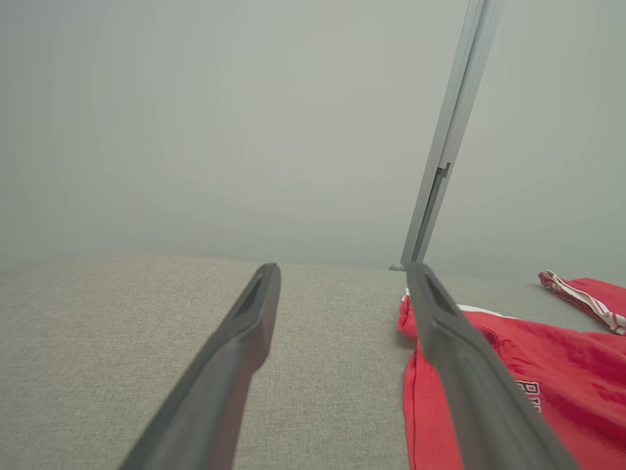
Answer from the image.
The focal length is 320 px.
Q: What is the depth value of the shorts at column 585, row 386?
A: 26.1 centimeters.
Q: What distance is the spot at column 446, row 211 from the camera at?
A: 75.3 centimeters.
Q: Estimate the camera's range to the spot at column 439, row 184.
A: 72.5 centimeters.
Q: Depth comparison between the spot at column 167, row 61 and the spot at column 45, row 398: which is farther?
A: The spot at column 167, row 61.
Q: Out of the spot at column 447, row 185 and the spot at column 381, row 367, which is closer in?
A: The spot at column 381, row 367.
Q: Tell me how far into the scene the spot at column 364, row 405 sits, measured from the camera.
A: 24.1 centimeters.
